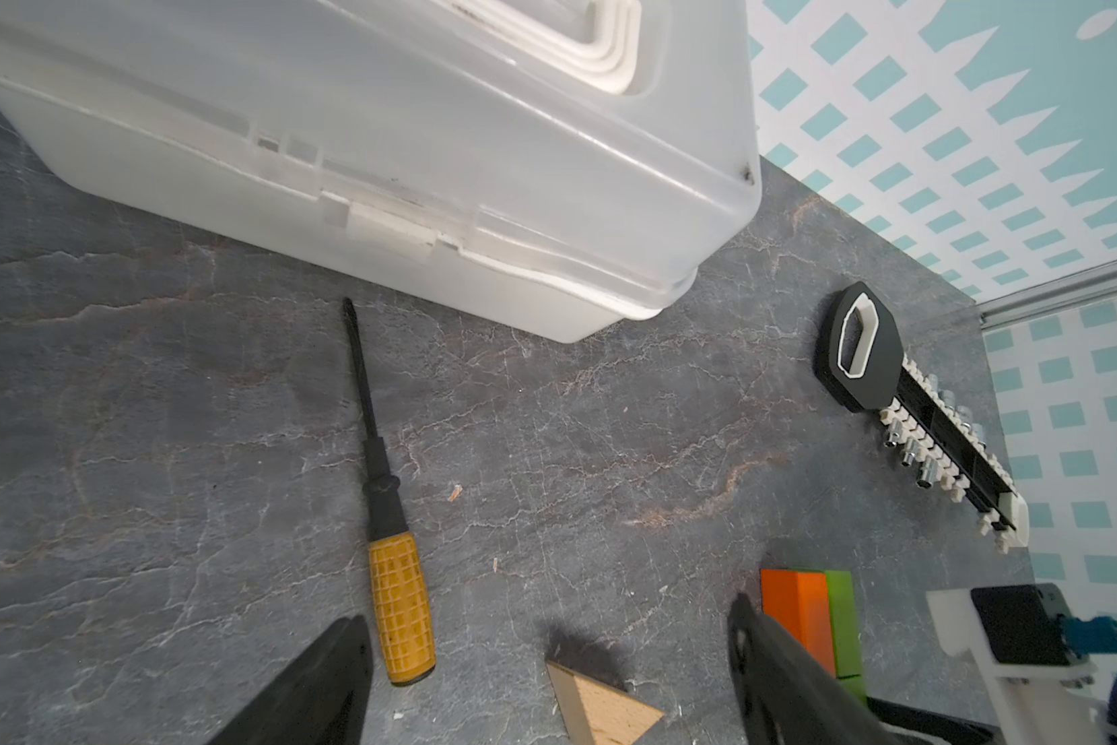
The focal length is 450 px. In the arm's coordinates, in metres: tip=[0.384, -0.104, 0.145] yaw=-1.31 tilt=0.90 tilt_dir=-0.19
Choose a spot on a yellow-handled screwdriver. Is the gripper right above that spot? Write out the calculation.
Yellow-handled screwdriver: at (400, 608)
Spot straight below the gripper: (416, 600)
Error right in the picture ≈ -0.007 m
Error up in the picture ≈ -0.002 m
Picture right, in the arm's axes = (cos(yaw), sin(yaw)) = (cos(-1.31), sin(-1.31)) = (0.258, -0.966)
Picture up, in the arm's axes = (-sin(yaw), cos(yaw)) = (0.966, 0.258)
Move = error right × picture right + error up × picture up = -0.007 × (0.258, -0.966) + (-0.002) × (0.966, 0.258) = (-0.004, 0.006) m
Target = tip + move = (0.384, -0.104) + (-0.004, 0.006) = (0.380, -0.098) m
Distance to move = √((-0.004)² + 0.006²) = 0.007 m
Lined up (within 0.02 m)? 0.007 < 0.02, so yes
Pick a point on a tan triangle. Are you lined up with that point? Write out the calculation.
Tan triangle: at (598, 715)
Spot straight below the gripper: (416, 600)
Error right in the picture ≈ 0.085 m
Error up in the picture ≈ -0.049 m
Picture right, in the arm's axes = (cos(yaw), sin(yaw)) = (cos(-1.31), sin(-1.31)) = (0.258, -0.966)
Picture up, in the arm's axes = (-sin(yaw), cos(yaw)) = (0.966, 0.258)
Move = error right × picture right + error up × picture up = 0.085 × (0.258, -0.966) + (-0.049) × (0.966, 0.258) = (-0.025, -0.095) m
Target = tip + move = (0.384, -0.104) + (-0.025, -0.095) = (0.359, -0.199) m
Distance to move = √((-0.025)² + (-0.095)²) = 0.098 m
Lined up (within 0.02 m)? 0.098 ≥ 0.02, so no
